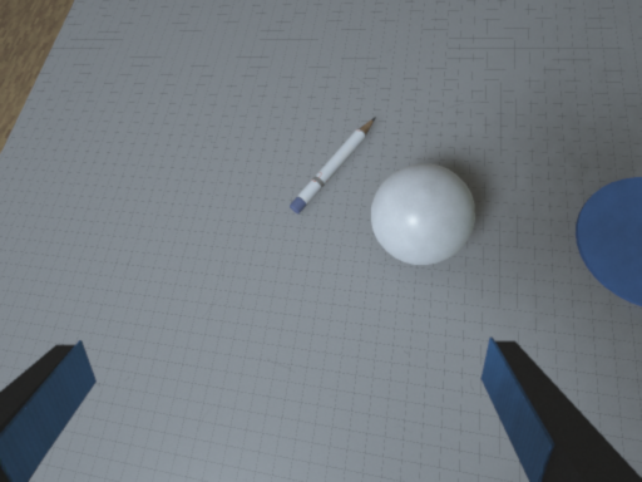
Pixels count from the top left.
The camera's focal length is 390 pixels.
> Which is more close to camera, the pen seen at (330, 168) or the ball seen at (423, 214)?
The ball
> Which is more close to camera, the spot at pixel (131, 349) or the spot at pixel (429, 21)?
The spot at pixel (131, 349)
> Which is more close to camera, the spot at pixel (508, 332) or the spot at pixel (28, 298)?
The spot at pixel (508, 332)
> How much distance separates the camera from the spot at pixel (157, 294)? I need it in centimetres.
30.7 centimetres
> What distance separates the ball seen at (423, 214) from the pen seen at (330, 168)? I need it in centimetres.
10.6 centimetres
